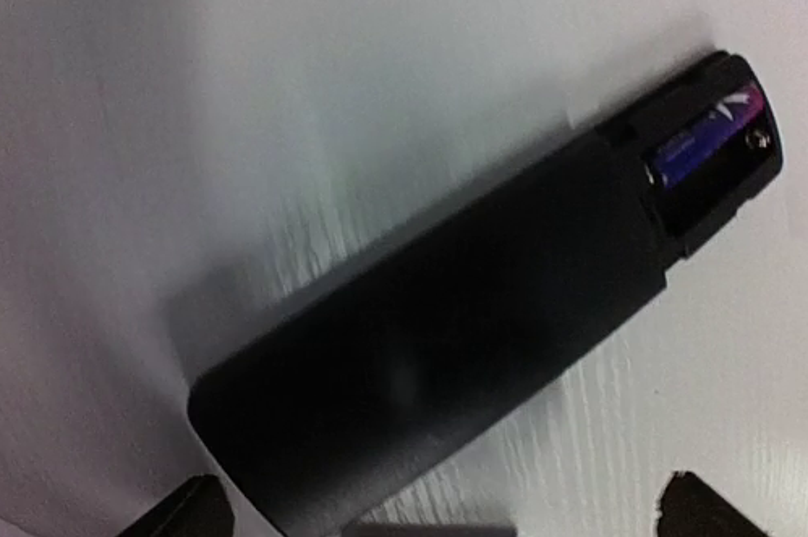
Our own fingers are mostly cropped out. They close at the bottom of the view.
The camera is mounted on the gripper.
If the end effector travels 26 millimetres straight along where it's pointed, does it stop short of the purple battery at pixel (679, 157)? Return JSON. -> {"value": true}
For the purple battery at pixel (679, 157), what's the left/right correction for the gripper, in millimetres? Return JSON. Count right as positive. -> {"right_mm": 52}
